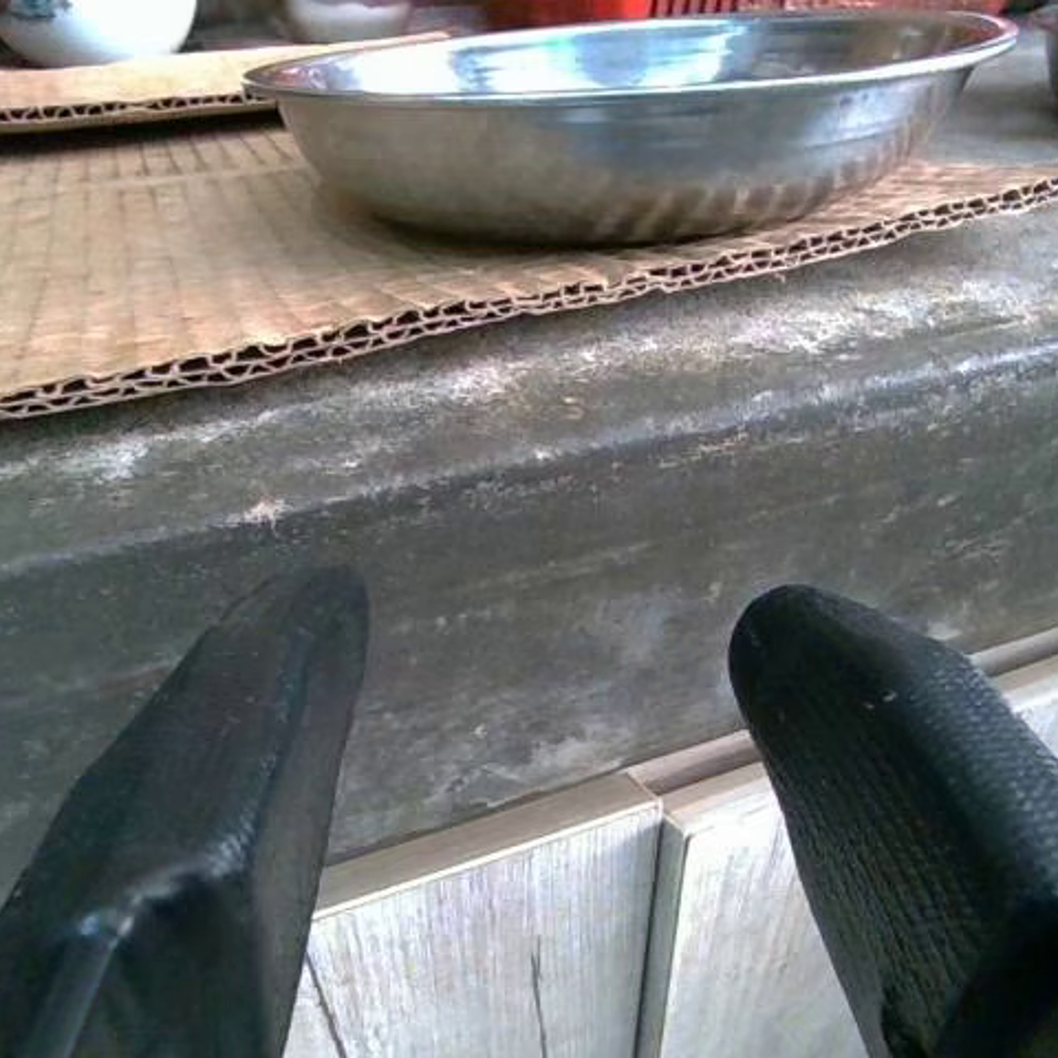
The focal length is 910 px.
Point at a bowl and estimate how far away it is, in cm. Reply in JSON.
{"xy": [631, 122], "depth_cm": 14.8}
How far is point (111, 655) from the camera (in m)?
0.126
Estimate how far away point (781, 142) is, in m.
0.155
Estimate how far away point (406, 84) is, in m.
0.252
